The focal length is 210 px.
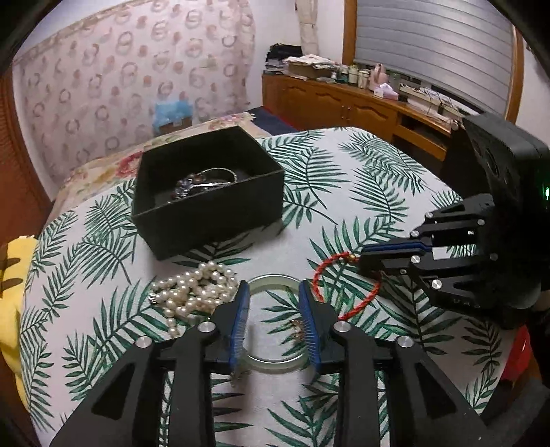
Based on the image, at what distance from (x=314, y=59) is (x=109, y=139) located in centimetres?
191.6

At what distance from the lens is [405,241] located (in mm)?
143

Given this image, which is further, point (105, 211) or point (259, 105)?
point (259, 105)

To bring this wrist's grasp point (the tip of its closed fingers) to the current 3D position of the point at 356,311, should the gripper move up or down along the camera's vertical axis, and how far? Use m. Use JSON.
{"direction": "down", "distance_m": 0.023}

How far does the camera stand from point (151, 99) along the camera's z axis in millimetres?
1364

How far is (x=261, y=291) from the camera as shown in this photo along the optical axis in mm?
157

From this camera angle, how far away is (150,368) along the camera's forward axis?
0.053 meters

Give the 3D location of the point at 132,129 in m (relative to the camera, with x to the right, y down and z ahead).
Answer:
(-1.286, -0.944, 1.422)

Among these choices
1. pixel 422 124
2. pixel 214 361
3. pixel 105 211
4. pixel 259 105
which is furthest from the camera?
pixel 259 105

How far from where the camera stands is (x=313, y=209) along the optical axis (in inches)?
8.62

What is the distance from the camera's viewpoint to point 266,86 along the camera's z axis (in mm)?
1796

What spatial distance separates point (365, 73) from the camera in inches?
46.19

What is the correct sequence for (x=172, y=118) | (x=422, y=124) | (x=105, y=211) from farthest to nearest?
1. (x=172, y=118)
2. (x=422, y=124)
3. (x=105, y=211)

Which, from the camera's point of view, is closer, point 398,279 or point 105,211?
point 398,279

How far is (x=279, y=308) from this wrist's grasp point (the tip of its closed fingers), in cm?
2.6

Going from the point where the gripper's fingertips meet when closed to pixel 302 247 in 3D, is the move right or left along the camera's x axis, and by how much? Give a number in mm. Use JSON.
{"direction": "right", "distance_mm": 25}

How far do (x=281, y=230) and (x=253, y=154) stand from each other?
0.296 feet

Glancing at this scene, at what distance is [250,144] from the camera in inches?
8.59

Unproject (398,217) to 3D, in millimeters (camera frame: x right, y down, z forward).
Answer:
(143, -20, 215)

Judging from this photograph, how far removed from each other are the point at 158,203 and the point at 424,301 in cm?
29.6

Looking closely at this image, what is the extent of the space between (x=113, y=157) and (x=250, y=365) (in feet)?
4.548

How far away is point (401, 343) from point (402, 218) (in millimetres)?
190

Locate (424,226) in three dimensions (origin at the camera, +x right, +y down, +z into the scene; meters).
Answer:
(0.124, -0.006, 0.143)

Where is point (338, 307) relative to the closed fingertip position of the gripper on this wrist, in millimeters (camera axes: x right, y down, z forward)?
(49, 20, 17)

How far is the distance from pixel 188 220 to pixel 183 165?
11.7cm

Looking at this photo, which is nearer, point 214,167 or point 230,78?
point 214,167

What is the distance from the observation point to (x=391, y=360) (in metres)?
0.061
